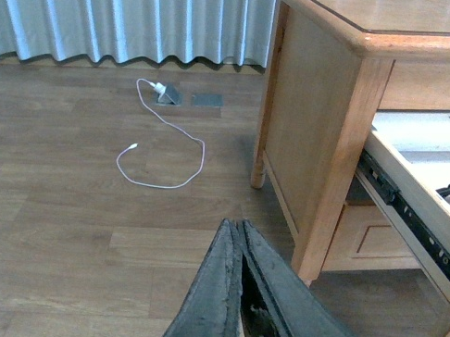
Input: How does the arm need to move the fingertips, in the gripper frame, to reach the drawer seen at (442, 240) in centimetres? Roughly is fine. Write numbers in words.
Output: right by twenty-three centimetres / down by seventeen centimetres / forward by nineteen centimetres
